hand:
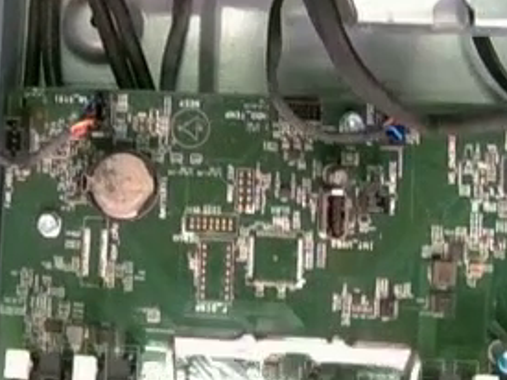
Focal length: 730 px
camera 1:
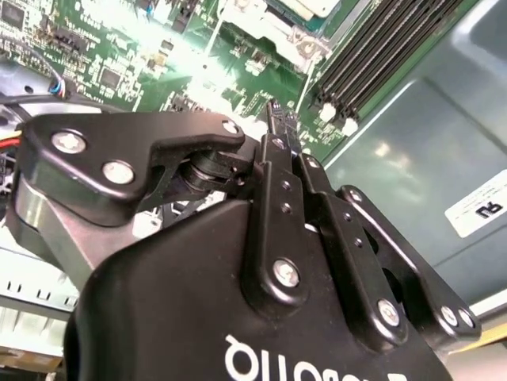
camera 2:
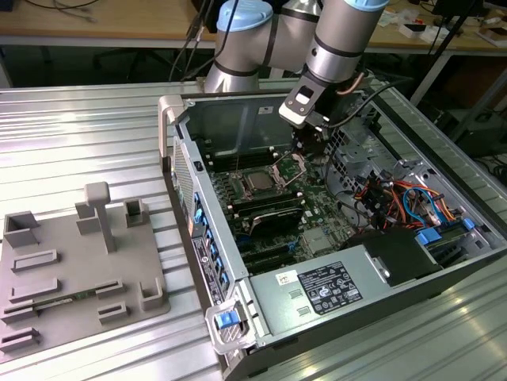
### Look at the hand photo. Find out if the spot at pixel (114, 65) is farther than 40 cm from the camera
no

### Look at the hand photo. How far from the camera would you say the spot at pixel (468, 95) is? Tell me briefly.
Close to 24.5 cm.

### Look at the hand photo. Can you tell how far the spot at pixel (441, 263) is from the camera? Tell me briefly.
23.3 cm or so.

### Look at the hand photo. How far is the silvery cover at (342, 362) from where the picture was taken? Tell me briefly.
Somewhere near 23.4 cm.

